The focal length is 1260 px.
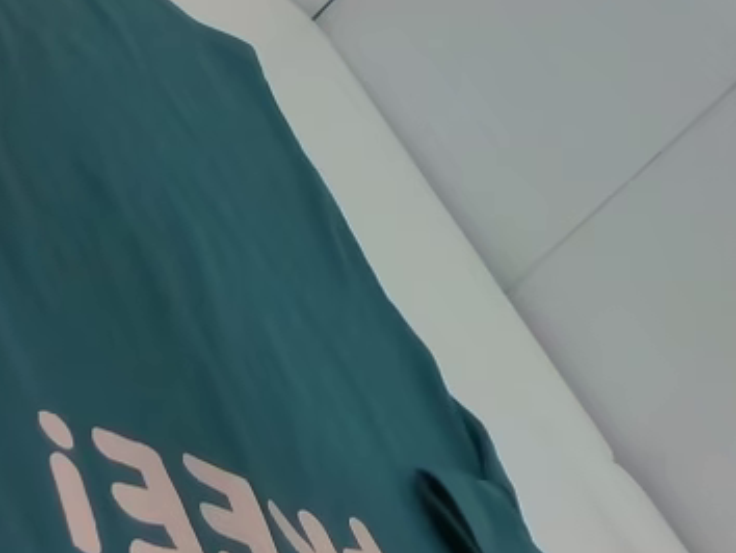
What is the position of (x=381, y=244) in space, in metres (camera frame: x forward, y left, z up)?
(0.843, -0.009, 0.022)

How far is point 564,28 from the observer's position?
3.643ft

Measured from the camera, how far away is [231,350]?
50.0 cm

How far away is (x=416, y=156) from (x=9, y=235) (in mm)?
770

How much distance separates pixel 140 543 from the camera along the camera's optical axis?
355 millimetres

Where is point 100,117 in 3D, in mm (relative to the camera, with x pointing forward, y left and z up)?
(569, 119, 71)

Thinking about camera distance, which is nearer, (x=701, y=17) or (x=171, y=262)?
(x=171, y=262)

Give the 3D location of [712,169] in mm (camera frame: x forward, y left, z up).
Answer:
(1008, -276, 86)

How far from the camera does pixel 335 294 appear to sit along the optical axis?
0.661 m

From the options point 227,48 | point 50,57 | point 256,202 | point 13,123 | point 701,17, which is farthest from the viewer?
point 701,17

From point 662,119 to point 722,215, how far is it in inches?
3.98

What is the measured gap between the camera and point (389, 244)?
859mm

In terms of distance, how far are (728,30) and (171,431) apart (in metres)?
0.749

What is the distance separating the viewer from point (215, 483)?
413 mm

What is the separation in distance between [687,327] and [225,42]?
1.384ft

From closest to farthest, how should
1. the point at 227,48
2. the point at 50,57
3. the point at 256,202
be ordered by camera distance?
the point at 50,57
the point at 256,202
the point at 227,48

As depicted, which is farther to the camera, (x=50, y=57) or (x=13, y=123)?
(x=50, y=57)

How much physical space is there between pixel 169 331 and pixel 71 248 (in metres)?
0.046

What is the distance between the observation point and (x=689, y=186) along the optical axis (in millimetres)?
1015

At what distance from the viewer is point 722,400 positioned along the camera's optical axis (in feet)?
3.131

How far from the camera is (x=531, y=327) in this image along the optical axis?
3.471 feet

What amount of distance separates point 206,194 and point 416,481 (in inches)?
6.74

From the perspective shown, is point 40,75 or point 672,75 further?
point 672,75
